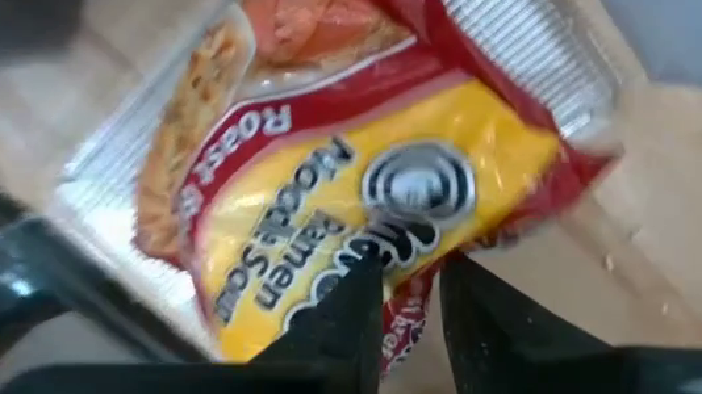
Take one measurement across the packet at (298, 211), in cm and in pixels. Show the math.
Actual span ≈ 9.7 cm
Endpoints: (203, 312), (465, 36)
Apparent span = sqrt((465 - 203)^2 + (312 - 36)^2) = 381 px
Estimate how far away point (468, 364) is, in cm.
8.3
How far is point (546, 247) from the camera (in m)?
0.172
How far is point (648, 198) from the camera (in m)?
0.160
